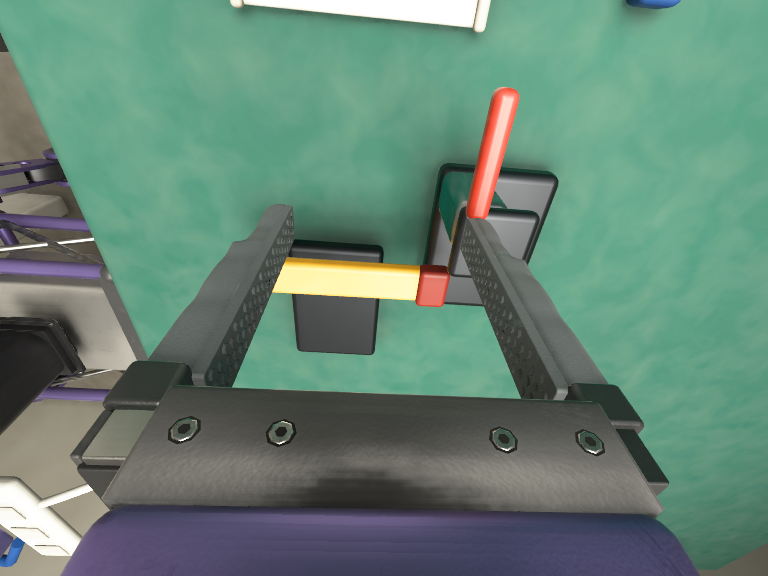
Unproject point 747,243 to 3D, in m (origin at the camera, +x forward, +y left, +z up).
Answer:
(0.344, -0.362, 0.044)

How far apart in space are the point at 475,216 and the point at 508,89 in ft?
0.184

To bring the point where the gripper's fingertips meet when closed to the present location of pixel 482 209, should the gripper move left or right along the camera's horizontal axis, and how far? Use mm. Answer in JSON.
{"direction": "right", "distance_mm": 51}

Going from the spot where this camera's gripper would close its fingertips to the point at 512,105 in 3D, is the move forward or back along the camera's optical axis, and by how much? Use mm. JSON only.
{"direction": "back", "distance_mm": 20}

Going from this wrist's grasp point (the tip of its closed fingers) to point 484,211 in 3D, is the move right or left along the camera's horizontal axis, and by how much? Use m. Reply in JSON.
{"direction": "right", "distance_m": 0.052}

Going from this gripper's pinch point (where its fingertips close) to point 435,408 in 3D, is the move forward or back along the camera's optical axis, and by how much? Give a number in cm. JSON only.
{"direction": "back", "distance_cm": 10.3}

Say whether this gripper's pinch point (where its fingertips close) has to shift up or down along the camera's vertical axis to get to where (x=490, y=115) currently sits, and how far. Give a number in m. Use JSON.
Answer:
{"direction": "up", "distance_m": 0.046}

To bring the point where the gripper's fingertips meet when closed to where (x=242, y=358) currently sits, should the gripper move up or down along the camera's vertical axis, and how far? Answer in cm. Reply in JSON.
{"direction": "down", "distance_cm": 5.0}

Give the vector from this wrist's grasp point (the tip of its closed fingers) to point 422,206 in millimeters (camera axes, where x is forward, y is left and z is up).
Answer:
(154, -37, 47)

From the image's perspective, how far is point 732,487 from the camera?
2.107 ft

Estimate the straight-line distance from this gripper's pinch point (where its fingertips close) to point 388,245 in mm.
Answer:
179

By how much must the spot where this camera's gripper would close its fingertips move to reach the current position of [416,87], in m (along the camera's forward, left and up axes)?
(0.099, -0.027, 0.124)

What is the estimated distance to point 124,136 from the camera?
28.4 centimetres

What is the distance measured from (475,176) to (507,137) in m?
0.021

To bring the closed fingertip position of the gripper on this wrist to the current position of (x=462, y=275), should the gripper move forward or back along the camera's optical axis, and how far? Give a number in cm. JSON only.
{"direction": "forward", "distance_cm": 6.7}

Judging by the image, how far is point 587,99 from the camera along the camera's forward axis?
270 millimetres

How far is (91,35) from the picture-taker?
0.245 meters

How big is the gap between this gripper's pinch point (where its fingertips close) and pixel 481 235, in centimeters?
4.7

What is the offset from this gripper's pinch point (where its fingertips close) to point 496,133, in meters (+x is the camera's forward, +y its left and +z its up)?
(-0.014, -0.051, 0.039)
